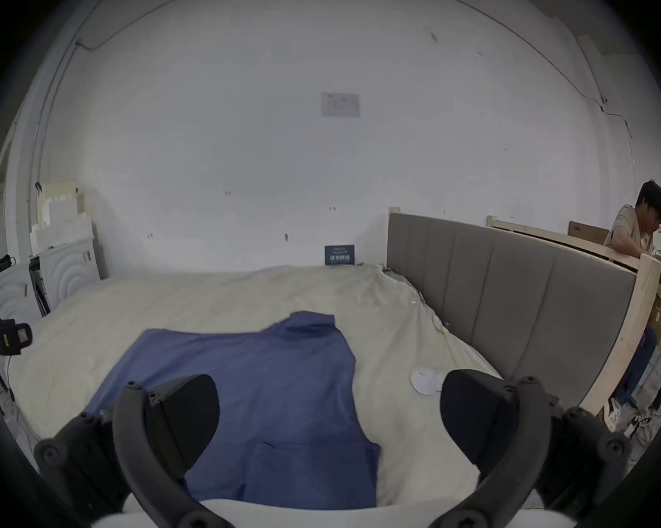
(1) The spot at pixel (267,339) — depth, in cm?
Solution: The spot at pixel (267,339) sits 54.9 centimeters from the camera.
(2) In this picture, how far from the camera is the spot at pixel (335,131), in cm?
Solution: The spot at pixel (335,131) is at a depth of 109.2 centimeters.
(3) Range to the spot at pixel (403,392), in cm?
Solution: In camera coordinates, the spot at pixel (403,392) has a depth of 36.1 centimeters.
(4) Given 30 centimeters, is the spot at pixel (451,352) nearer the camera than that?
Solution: No.
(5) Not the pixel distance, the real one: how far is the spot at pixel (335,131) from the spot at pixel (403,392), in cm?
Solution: The distance separating the spot at pixel (335,131) and the spot at pixel (403,392) is roughly 125.7 centimeters.
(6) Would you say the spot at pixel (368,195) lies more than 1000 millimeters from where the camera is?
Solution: Yes.
